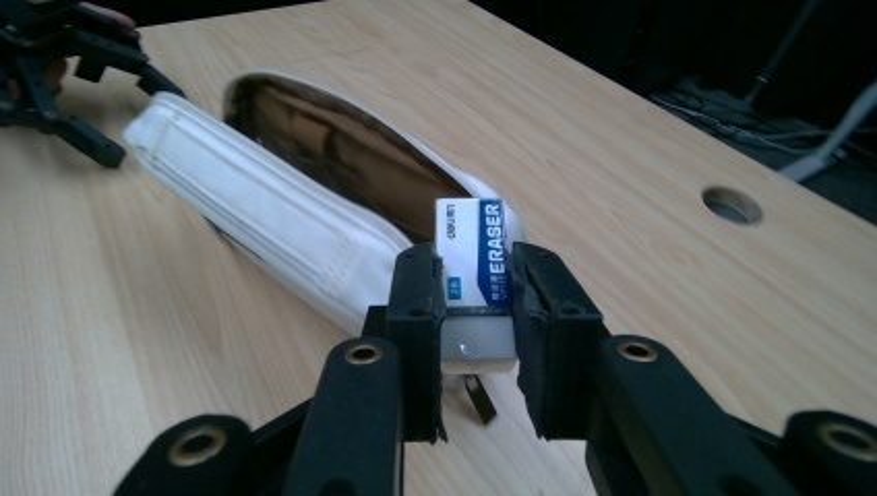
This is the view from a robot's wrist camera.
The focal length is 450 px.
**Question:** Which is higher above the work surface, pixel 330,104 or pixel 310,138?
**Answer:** It's pixel 330,104.

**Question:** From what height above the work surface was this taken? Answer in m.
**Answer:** The camera is at 0.229 m.

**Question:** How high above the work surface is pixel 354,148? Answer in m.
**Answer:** Its height is 0.087 m.

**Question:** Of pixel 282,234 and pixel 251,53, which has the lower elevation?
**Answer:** It's pixel 251,53.

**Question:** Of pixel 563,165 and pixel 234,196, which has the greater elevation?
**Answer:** Pixel 234,196 is higher.

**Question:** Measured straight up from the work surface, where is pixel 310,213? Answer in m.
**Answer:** It's 0.105 m up.

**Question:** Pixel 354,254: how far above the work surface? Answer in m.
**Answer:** It's 0.102 m up.

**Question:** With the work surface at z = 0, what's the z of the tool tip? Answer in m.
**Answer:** The drop is 0.144 m.

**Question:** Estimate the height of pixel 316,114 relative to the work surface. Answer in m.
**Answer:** It's 0.096 m up.

